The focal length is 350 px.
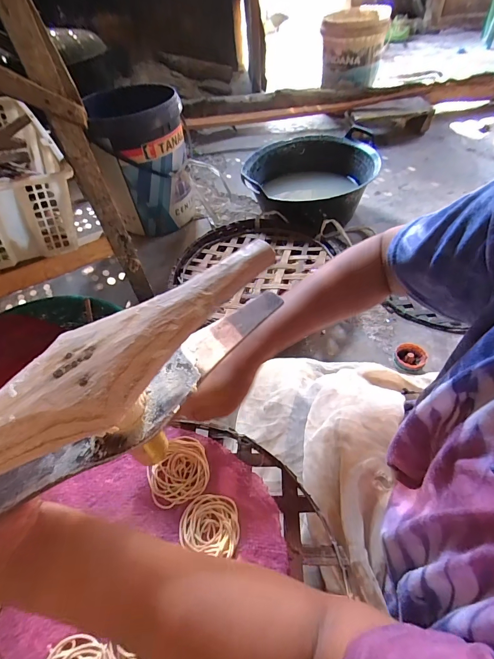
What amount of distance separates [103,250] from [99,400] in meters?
0.675

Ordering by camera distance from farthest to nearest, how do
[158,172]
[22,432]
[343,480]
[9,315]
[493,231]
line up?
[158,172] > [9,315] > [343,480] > [493,231] > [22,432]

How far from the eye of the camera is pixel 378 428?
446 millimetres

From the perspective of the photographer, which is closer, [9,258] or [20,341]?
[9,258]

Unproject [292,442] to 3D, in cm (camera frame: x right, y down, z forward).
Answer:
(6.6, 16.3, 50.7)

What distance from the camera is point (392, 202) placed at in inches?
48.26

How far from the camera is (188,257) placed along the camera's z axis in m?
1.019

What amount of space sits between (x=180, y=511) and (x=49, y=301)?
61.4 cm

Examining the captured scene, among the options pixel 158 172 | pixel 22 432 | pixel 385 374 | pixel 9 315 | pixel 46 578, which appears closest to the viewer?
pixel 22 432

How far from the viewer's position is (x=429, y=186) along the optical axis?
4.314 feet

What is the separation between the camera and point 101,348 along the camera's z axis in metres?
0.209

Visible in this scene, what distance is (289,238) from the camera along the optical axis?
1027mm

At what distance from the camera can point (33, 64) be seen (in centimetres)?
53.7

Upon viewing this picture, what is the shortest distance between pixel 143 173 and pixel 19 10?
563 millimetres

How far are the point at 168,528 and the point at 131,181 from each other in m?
1.023

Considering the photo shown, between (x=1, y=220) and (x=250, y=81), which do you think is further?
(x=250, y=81)

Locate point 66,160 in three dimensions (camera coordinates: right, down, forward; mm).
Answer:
(-333, -312, 645)

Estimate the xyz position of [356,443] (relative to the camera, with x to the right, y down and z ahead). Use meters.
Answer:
(0.134, 0.138, 0.427)

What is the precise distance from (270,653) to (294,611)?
1.15 inches

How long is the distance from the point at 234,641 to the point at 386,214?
1200 millimetres

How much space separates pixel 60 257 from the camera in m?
0.738

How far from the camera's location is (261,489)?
391mm

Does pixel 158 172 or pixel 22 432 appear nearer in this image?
pixel 22 432
